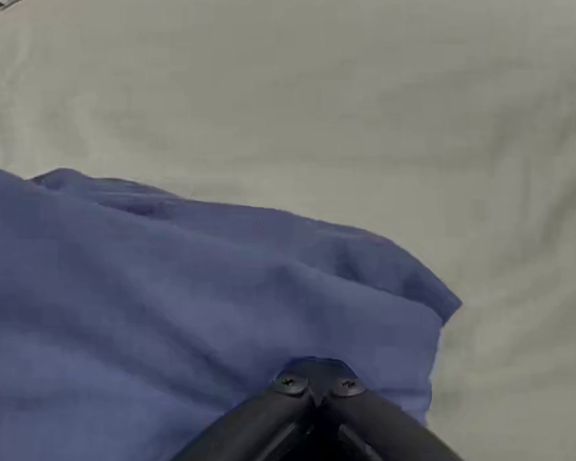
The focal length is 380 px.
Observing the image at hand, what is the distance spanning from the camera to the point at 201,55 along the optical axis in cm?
26.9

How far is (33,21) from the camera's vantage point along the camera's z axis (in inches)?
17.20

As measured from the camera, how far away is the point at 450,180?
0.169m

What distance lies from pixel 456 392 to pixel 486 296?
40mm

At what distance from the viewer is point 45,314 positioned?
126 millimetres

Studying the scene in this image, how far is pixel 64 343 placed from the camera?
12.5cm

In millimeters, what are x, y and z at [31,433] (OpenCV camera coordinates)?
(-96, 77, 109)

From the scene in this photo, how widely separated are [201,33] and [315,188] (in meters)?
0.214

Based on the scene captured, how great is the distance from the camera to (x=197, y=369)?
122mm

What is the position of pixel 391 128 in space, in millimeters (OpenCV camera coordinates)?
(56, -55, 196)

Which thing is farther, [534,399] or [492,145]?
[492,145]

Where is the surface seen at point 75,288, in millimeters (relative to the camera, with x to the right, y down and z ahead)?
(-80, 23, 129)

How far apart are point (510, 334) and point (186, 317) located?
11.7 centimetres

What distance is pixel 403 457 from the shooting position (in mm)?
64

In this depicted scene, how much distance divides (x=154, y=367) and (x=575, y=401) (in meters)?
0.152

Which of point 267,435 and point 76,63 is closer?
point 267,435

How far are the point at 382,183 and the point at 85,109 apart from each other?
0.712 ft

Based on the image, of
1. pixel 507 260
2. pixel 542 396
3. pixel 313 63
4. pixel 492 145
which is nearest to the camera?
pixel 542 396

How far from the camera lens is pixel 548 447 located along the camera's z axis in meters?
0.098

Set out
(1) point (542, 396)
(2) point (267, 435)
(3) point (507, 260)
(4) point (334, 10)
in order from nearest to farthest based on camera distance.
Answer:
1. (2) point (267, 435)
2. (1) point (542, 396)
3. (3) point (507, 260)
4. (4) point (334, 10)

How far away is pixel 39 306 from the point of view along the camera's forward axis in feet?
0.414

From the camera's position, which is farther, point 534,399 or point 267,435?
point 534,399
